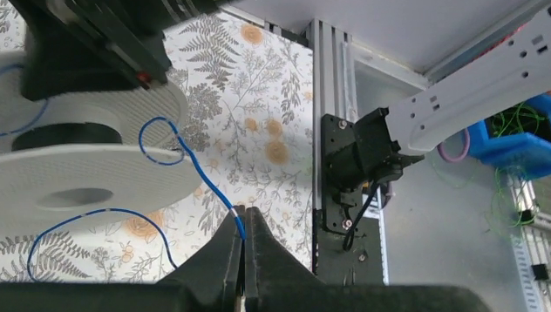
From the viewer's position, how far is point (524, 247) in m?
0.780

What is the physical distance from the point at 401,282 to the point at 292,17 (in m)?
0.517

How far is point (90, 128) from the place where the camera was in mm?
267

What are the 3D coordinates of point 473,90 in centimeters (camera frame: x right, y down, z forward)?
(20.0, -6.7, 39.2)

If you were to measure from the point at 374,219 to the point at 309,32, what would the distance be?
0.378 m

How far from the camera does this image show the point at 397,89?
2.572ft

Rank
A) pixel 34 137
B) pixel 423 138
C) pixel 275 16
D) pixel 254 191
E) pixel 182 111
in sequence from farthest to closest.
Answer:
pixel 275 16
pixel 254 191
pixel 423 138
pixel 182 111
pixel 34 137

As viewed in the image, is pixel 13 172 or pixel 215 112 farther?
pixel 215 112

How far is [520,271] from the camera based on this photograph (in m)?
0.744

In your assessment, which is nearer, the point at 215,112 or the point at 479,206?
the point at 215,112

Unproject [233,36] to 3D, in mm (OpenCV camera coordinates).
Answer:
(-71, -197, 616)

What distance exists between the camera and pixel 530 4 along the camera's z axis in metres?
0.672

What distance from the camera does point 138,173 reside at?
0.814 ft

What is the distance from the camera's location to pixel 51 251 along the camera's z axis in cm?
36.9

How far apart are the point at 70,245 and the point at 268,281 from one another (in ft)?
1.251

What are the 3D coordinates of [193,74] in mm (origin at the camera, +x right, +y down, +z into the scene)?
(-121, -120, 546)

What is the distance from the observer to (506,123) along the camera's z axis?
32.13 inches

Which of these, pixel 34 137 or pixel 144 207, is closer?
pixel 34 137

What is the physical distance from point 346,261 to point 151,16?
460mm

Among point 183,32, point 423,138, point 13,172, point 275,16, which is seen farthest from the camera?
point 275,16

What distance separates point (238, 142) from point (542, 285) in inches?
26.63

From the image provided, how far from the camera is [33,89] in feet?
0.729

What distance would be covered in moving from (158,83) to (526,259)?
82.9cm
